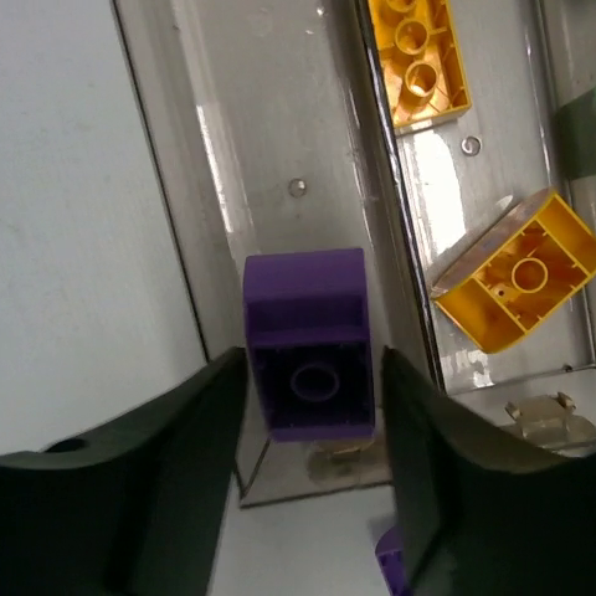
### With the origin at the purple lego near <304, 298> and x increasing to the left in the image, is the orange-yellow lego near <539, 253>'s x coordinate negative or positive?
negative

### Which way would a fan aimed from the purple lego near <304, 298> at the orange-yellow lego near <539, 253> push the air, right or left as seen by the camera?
right

